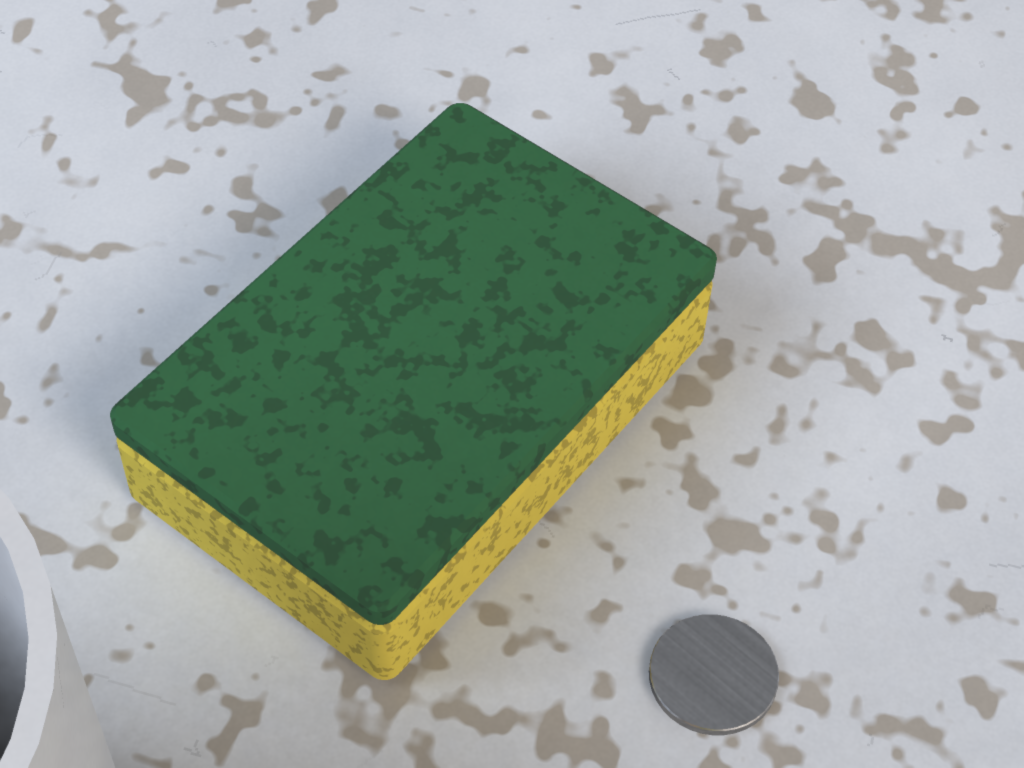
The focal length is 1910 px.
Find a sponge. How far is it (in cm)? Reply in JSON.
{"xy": [415, 383], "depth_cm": 30.8}
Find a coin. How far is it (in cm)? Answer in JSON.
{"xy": [713, 674], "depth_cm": 30.5}
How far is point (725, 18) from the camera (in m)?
0.395
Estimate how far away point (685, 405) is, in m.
0.338
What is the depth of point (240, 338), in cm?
31.3
